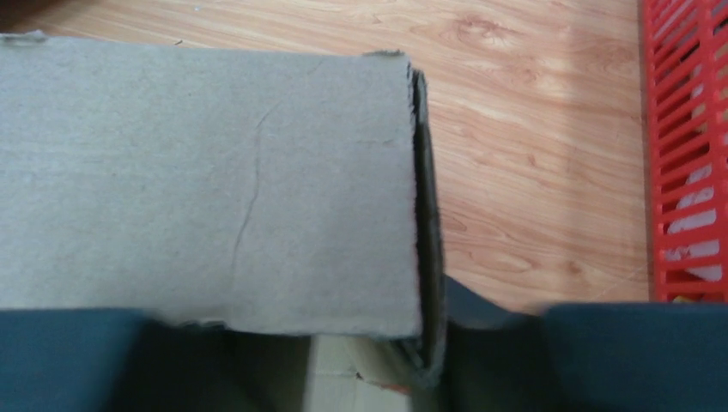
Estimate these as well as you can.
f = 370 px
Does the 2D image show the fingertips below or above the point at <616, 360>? In the 2D image, the fingertips are above the point at <616, 360>.
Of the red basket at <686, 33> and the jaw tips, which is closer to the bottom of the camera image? The jaw tips are closer to the bottom edge than the red basket at <686, 33>.
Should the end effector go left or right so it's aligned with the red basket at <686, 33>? Should be right.
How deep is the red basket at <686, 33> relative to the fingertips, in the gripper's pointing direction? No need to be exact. 18 centimetres in the pointing direction.
